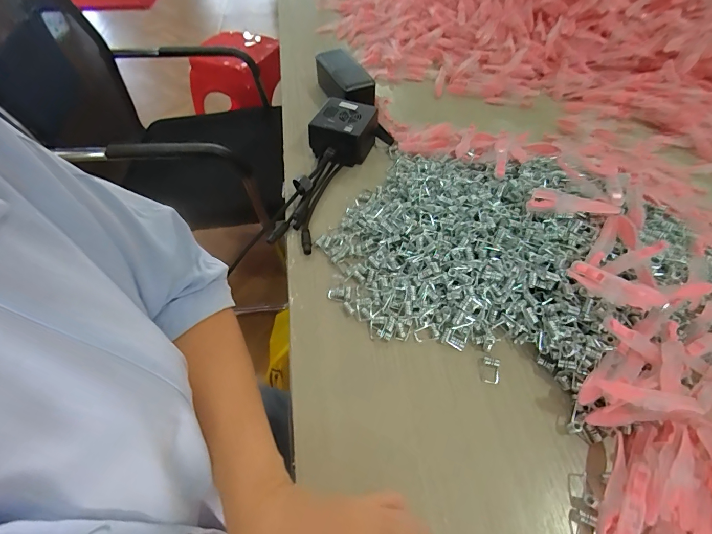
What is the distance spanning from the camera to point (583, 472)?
277mm

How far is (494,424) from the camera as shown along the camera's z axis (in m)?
0.30

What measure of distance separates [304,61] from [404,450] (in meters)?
0.69

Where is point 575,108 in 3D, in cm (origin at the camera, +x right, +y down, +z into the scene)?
(35.3, -25.5, 58.8)

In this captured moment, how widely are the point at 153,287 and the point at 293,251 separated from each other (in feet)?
0.54

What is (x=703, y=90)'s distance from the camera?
533mm

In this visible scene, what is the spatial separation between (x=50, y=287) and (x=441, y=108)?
0.62m

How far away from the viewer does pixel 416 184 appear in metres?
0.44

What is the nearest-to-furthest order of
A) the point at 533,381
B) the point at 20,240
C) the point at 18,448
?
the point at 18,448 → the point at 20,240 → the point at 533,381

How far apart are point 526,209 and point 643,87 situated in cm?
38.6

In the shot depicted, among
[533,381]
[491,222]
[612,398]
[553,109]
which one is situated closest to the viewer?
[612,398]

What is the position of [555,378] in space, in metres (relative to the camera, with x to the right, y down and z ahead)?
(0.174, 0.097, 0.320)

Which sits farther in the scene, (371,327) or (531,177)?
(531,177)

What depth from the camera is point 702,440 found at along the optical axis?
0.28 m

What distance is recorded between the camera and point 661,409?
0.27 meters

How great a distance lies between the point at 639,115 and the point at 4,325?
74.8 centimetres

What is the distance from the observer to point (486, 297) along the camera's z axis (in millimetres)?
347

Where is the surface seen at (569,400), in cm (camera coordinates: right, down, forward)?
(18.1, 11.3, 31.0)

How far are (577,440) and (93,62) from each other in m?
2.67

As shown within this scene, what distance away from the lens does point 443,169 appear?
459 millimetres

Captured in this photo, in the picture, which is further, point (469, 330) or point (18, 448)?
point (469, 330)

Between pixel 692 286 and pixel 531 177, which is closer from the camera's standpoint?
pixel 692 286

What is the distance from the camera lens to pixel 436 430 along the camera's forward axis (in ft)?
0.97
